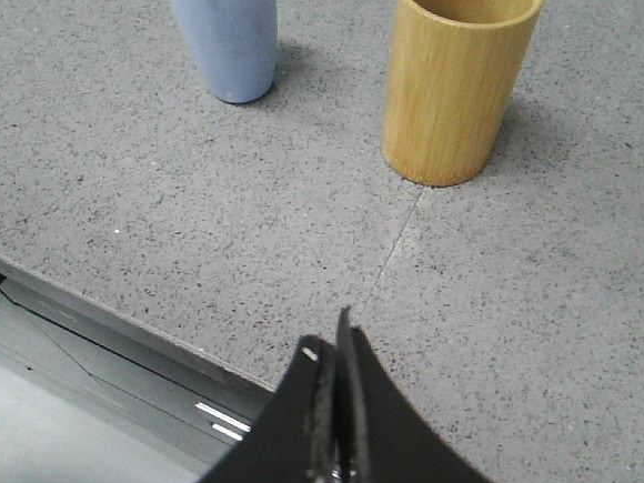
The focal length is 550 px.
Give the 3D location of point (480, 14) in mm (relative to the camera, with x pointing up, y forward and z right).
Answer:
(146, 350, 102)

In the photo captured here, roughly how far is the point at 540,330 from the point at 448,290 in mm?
58

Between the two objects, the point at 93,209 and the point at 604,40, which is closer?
the point at 93,209

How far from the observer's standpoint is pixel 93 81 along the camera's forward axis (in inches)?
18.33

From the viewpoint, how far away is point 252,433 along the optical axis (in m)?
0.08

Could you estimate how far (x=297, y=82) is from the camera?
1.506 ft

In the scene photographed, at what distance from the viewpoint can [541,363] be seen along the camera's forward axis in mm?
318

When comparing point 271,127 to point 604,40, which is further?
point 604,40

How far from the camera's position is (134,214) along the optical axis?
0.39 metres

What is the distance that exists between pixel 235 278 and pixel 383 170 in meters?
0.14

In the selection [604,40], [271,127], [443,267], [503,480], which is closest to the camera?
[503,480]

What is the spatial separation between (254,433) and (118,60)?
1.560 ft

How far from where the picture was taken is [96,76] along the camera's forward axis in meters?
0.47

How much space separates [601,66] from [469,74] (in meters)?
0.22

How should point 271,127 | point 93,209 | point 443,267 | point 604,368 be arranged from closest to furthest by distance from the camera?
1. point 604,368
2. point 443,267
3. point 93,209
4. point 271,127

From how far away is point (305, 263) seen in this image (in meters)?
0.36

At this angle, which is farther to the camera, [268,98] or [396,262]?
[268,98]

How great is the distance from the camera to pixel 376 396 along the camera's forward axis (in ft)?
0.28

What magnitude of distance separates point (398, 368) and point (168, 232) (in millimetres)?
178

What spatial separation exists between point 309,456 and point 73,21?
553 millimetres

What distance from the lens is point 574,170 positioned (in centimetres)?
39.8

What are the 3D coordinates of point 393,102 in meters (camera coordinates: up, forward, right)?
(0.092, 0.359, 0.047)

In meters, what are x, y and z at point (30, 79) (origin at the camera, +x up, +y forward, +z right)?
(0.139, 0.469, -0.250)
